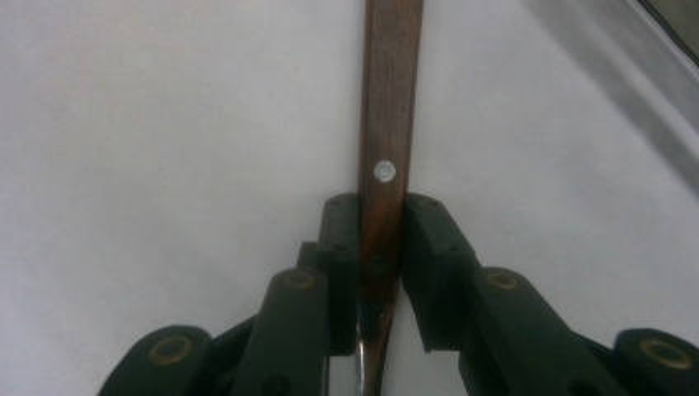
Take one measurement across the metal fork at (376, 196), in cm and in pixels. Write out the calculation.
True size ≈ 1.1 cm
Edge pixels: (358, 195), (404, 199)
Size in pixels = √((404 - 358)² + (199 - 195)²) = 46 px
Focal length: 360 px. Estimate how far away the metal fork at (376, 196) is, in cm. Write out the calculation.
Distance from the camera = focal length · true size / size in pixels = 360 · 1.1 / 46 = 8.6 cm
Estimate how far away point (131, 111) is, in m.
0.11
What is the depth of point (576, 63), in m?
0.11
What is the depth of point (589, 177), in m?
0.11
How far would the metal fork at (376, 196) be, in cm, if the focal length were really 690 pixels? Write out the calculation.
Distance from the camera = focal length · true size / size in pixels = 690 · 1.1 / 46 = 16.5 cm
